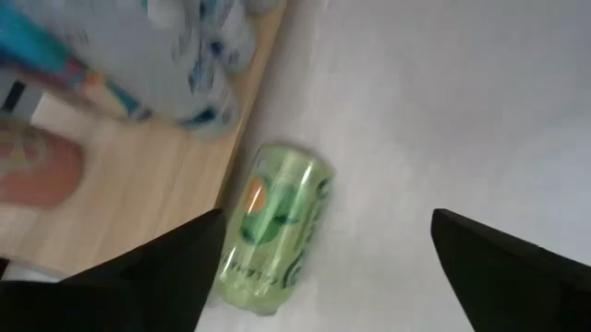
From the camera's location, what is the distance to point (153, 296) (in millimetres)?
65

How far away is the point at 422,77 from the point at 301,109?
12.1cm

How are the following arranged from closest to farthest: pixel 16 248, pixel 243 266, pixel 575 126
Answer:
1. pixel 243 266
2. pixel 16 248
3. pixel 575 126

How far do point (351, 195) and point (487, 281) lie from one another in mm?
190

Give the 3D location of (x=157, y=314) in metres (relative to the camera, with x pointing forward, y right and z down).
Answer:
(0.066, -0.032, 0.032)

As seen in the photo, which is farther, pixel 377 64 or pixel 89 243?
pixel 377 64

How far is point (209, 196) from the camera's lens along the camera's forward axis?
23.3 cm

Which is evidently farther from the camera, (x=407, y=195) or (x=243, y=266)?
(x=407, y=195)

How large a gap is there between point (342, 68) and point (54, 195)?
0.893 ft

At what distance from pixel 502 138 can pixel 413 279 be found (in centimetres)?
15.0

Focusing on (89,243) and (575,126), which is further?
(575,126)

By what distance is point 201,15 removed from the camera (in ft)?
0.60

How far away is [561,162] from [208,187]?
0.985 ft

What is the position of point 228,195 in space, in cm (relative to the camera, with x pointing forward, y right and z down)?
(27.8, -6.5, 2.5)

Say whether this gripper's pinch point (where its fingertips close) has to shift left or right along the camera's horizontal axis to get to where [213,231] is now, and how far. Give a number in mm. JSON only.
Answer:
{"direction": "left", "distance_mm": 37}

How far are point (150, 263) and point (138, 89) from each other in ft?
0.41

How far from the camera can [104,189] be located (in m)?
0.24

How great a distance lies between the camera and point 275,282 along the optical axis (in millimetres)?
216

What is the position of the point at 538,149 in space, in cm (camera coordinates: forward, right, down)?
(26.1, 21.2, -1.7)

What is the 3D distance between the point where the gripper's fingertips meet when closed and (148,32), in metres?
0.11

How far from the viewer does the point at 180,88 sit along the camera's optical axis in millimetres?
168

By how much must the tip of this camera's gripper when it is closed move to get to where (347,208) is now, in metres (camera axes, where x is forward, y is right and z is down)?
(0.156, 0.034, 0.016)

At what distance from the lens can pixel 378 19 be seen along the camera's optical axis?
0.31 metres

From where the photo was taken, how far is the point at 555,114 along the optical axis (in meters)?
0.27

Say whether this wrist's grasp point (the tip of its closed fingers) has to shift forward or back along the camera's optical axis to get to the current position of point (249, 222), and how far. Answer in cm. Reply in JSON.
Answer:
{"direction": "forward", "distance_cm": 11.3}

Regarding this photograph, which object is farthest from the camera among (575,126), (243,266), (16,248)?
(575,126)

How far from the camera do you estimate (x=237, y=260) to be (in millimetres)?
217
